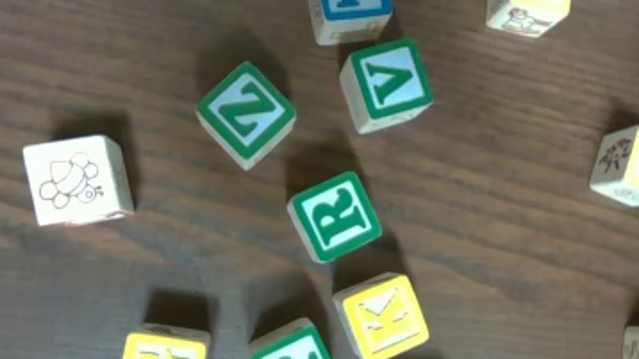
What's the distance to the green-lettered block located at x=331, y=209 from the camera position?
Roughly 9.4 in.
For my lab report, what is the width of the green-lettered block located at x=331, y=209?
My estimate is 1.3 in.
